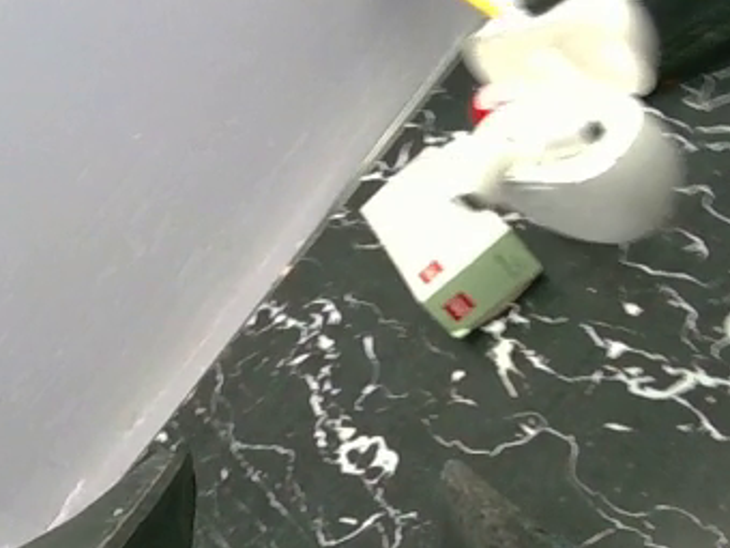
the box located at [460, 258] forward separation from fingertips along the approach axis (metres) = 0.223
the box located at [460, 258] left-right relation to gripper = right
